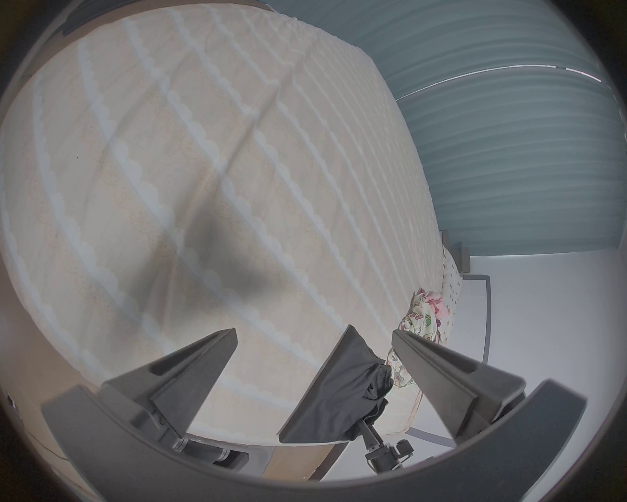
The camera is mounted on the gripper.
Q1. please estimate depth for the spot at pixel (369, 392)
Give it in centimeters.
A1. 32.0

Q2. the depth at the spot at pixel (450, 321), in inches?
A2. 40.3

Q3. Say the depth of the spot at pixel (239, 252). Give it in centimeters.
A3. 17.0

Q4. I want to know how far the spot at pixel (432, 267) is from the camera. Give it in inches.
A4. 34.4

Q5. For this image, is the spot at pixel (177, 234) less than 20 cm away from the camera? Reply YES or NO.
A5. YES

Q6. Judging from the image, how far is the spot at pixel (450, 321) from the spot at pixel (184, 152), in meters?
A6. 1.624

